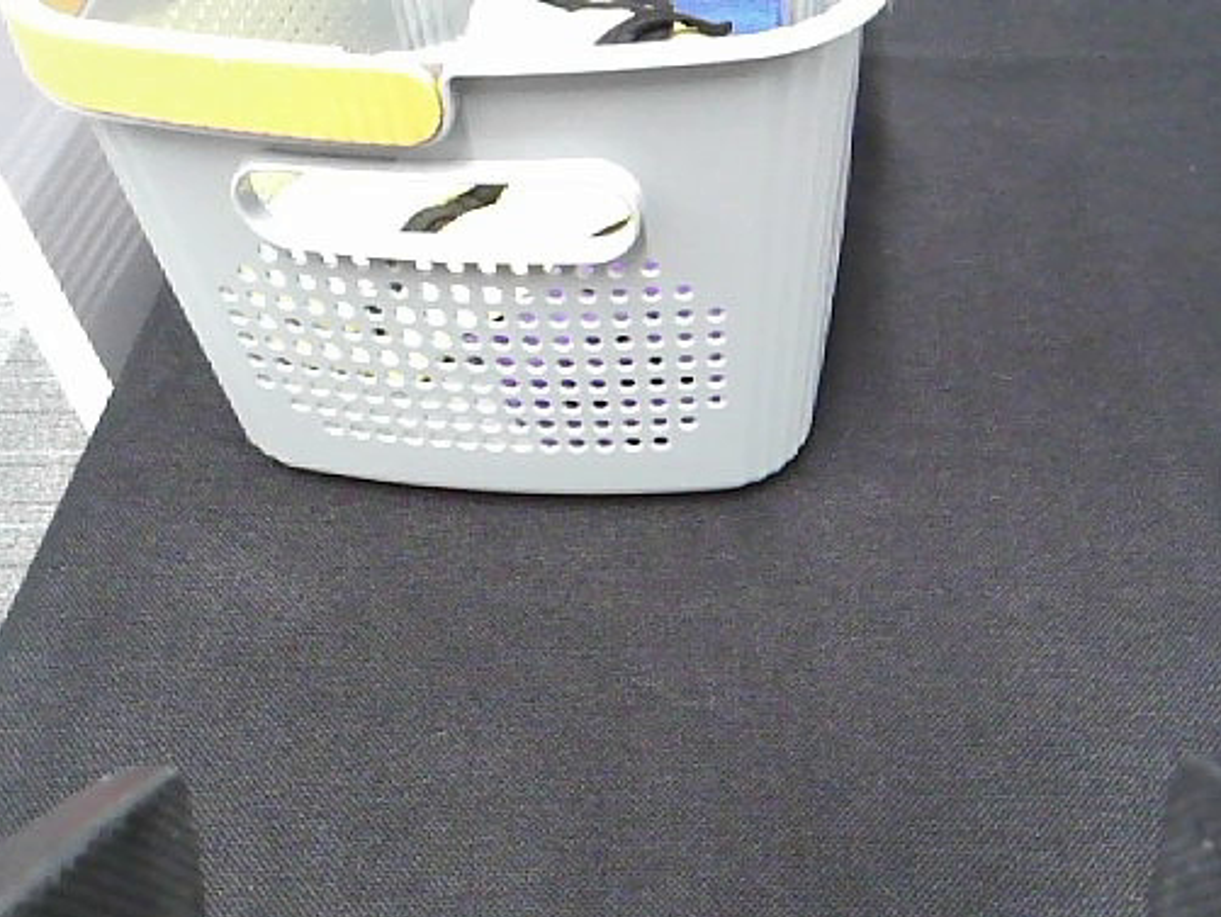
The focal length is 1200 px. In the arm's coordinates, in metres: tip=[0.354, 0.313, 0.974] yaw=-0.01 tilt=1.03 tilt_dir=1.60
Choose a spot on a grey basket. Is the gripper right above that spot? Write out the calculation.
Grey basket: at (511, 368)
Going straight down, the gripper lands: below the picture
Error right in the picture ~ -0.059 m
Error up in the picture ~ 0.239 m
Picture right, in the arm's axes = (cos(yaw), sin(yaw)) = (cos(-0.01), sin(-0.01)) = (1.000, -0.010)
Picture up, in the arm's axes = (-sin(yaw), cos(yaw)) = (0.010, 1.000)
Move = error right * picture right + error up * picture up = -0.059 * (1.000, -0.010) + 0.239 * (0.010, 1.000) = (-0.057, 0.240) m
New position = tip + move = (0.354, 0.313) + (-0.057, 0.240) = (0.297, 0.553) m
Distance to move = sqrt((-0.057)**2 + 0.240**2) = 0.247 m
Lined up (within 0.02 m)? 0.247 >= 0.02, so no
